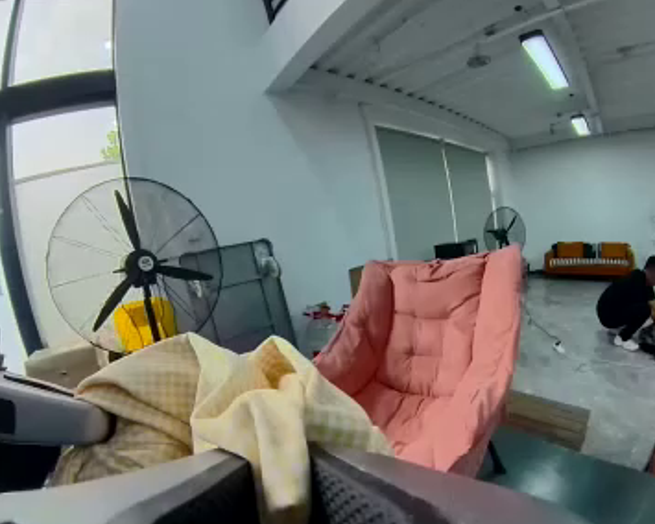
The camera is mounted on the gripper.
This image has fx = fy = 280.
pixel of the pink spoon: pink spoon not found
